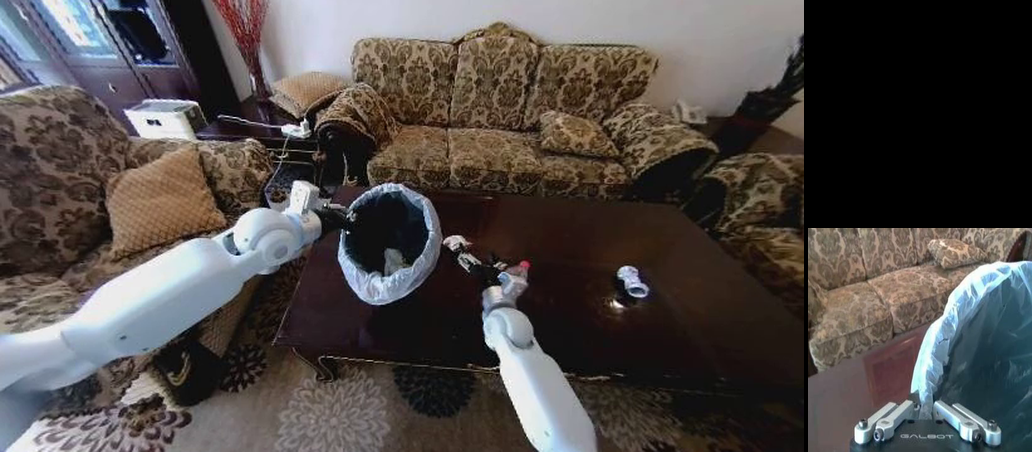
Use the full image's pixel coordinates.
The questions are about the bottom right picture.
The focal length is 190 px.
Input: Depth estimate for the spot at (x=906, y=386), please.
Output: Roughly 0.691 metres from the viewpoint.
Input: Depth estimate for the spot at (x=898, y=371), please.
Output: Roughly 0.759 metres from the viewpoint.
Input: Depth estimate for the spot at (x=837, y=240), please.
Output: Roughly 1.504 metres from the viewpoint.
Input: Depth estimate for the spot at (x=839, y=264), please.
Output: Roughly 1.535 metres from the viewpoint.
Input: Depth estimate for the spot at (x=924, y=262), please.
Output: Roughly 1.892 metres from the viewpoint.
